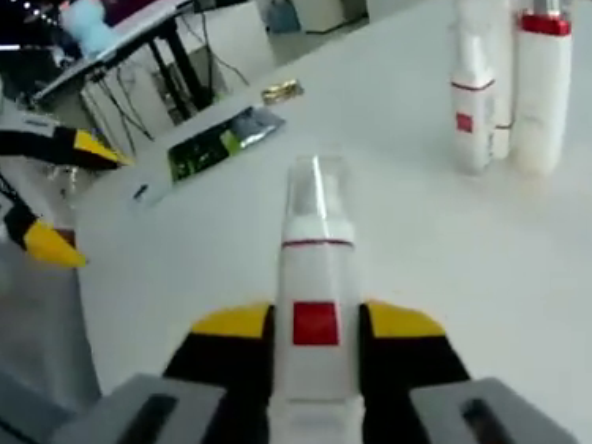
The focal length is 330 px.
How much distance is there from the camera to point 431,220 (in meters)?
0.229

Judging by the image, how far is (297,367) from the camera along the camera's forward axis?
100mm

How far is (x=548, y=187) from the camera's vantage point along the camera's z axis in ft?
0.672

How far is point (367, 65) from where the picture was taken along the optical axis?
0.467 meters

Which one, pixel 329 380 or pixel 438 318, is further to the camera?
pixel 438 318

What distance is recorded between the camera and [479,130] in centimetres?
20.7

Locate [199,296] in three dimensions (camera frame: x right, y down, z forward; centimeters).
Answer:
(-7.4, 6.0, 24.7)

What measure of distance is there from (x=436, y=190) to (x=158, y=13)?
0.520 m

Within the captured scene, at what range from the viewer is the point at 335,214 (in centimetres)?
12.7

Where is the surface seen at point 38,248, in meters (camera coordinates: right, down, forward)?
(-0.175, 0.029, 0.176)

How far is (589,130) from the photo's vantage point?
8.69 inches

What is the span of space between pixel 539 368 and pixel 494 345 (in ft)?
0.104

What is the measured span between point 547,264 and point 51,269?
1.487ft

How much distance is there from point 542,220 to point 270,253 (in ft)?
0.677

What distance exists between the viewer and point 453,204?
231mm

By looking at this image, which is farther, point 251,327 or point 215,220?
point 215,220

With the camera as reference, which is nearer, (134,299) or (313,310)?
(313,310)
